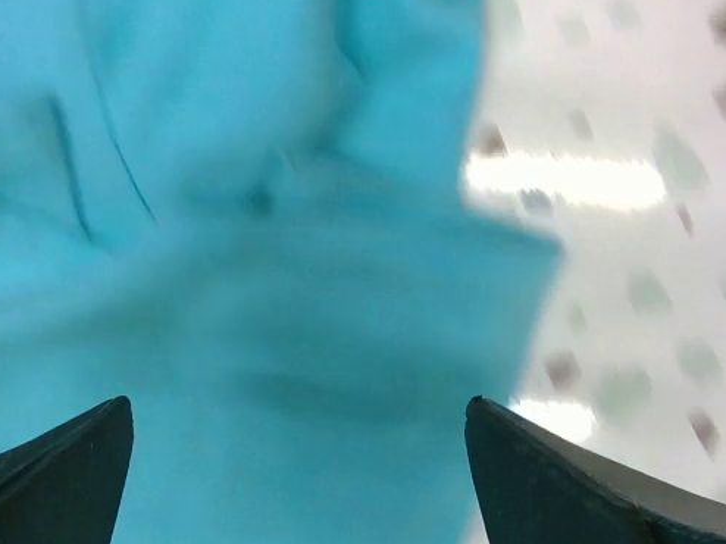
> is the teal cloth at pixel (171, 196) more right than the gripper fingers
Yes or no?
No.
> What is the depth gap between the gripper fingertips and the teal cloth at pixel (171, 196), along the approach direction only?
81 millimeters.
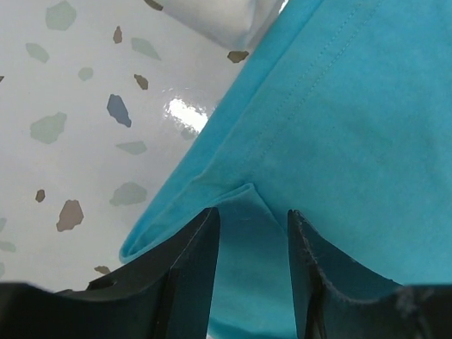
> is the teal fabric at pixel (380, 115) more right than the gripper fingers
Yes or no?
Yes.
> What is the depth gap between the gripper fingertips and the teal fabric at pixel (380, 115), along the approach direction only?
28 millimeters.
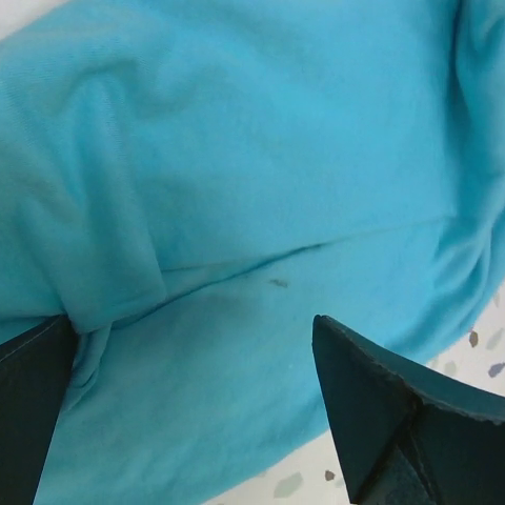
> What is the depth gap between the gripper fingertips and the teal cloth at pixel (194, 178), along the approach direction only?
40 millimeters.
